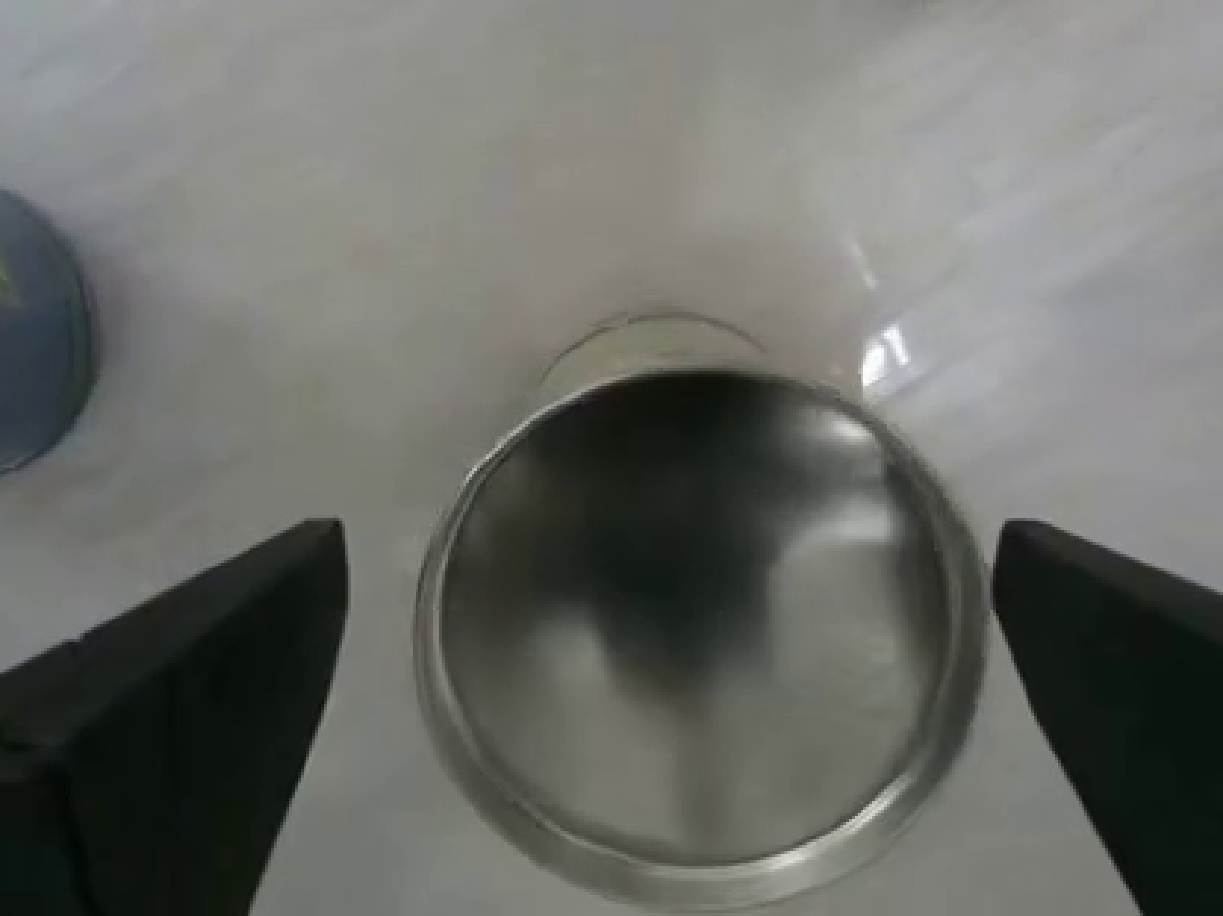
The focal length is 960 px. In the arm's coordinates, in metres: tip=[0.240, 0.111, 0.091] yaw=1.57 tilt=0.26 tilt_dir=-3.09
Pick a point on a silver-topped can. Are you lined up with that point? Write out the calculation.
Silver-topped can: at (691, 628)
Going straight down, the gripper lands at: (677, 560)
Gap right in the image ≈ 0.002 m
Gap up in the image ≈ -0.008 m
Image right, in the arm's axes = (cos(yaw), sin(yaw)) = (cos(1.57), sin(1.57)) = (0.001, 1.000)
Image up, in the arm's axes = (-sin(yaw), cos(yaw)) = (-1.000, 0.001)
Move = gap right * image right + gap up * image up = 0.002 * (0.001, 1.000) + (-0.008) * (-1.000, 0.001) = (0.008, 0.002) m
Target = tip + move = (0.240, 0.111) + (0.008, 0.002) = (0.248, 0.113) m
Distance to move = sqrt(0.008^2 + 0.002^2) = 0.008 m
Lined up (within 0.02 m)? 0.008 < 0.02, so yes
